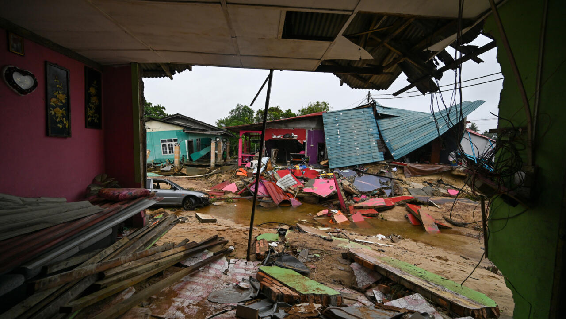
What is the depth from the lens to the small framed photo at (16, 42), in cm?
257.8
